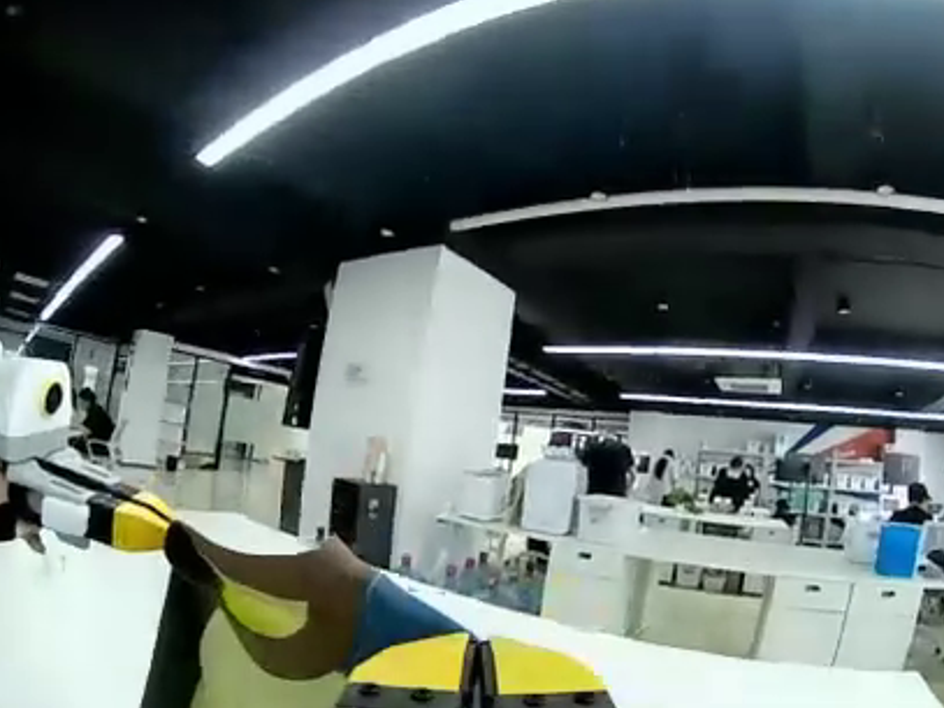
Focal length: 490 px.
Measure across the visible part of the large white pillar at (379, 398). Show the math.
True span ≈ 135.9 cm
Opposite edges: (316, 389), (497, 416)
Span in the image = sqrt((497 - 316)^2 + (416 - 389)^2) = 183 px
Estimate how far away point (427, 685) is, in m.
0.078
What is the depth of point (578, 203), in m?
2.644
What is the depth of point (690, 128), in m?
1.955
